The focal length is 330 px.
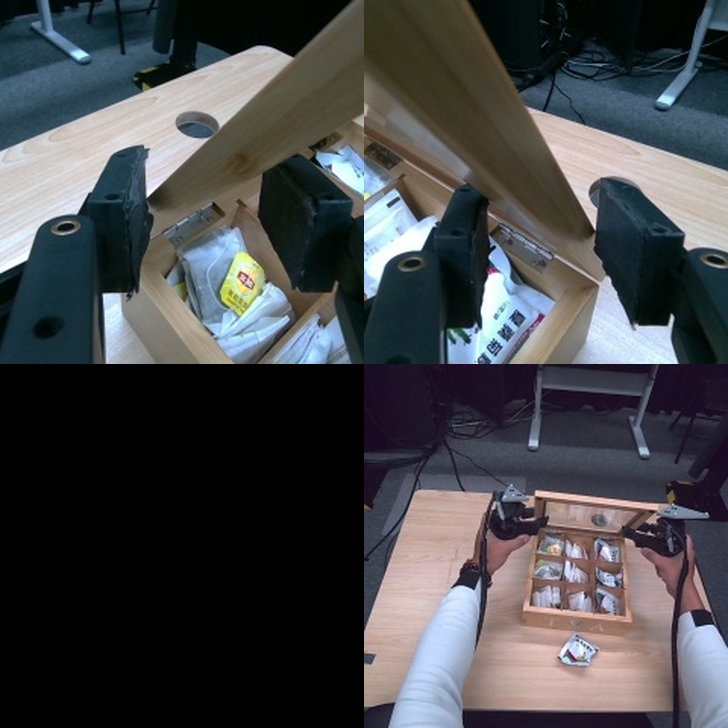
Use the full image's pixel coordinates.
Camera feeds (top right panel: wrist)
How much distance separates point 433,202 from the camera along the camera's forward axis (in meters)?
0.215

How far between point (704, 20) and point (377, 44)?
1857 millimetres

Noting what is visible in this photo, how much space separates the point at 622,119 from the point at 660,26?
69.2cm

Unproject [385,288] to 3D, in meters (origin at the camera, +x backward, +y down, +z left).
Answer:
(-0.057, 0.019, 0.029)

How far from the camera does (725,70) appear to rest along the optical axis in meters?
1.837

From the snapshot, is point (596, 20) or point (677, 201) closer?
point (677, 201)

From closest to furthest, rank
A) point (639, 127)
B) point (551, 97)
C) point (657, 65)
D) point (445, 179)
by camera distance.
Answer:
point (445, 179) < point (639, 127) < point (551, 97) < point (657, 65)

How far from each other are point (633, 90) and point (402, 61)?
70.11 inches

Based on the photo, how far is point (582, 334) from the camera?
19.8cm

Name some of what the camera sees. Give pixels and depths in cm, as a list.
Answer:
- lid (422, 75): 4.0 cm

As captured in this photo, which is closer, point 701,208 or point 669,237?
point 669,237

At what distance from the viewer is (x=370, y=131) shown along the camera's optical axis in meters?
0.247

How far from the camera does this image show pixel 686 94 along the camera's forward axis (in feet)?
5.461

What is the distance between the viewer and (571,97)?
1.657 metres

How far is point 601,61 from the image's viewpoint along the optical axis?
1.919m

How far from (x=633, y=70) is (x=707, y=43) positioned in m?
0.393

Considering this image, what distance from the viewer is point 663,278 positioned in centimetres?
7.5

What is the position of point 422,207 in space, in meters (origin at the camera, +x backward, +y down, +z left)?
(-0.229, 0.018, 0.089)
